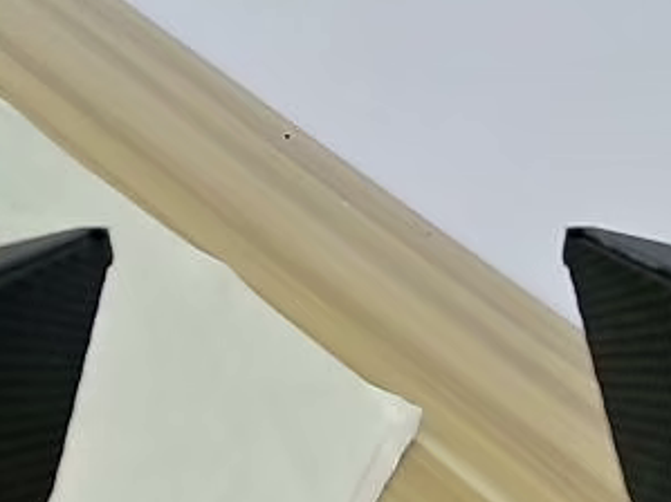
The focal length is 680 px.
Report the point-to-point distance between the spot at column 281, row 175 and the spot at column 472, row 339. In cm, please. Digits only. 18.5
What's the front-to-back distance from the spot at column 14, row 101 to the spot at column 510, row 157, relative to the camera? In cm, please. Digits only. 20.7
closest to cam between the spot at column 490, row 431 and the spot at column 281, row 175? spot at column 490, row 431
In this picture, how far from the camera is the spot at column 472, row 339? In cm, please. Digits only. 48.7
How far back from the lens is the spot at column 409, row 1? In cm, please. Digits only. 56.3
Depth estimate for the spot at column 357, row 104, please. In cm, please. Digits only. 59.1
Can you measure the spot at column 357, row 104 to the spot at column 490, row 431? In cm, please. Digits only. 30.8
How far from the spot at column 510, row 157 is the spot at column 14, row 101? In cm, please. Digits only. 38.6
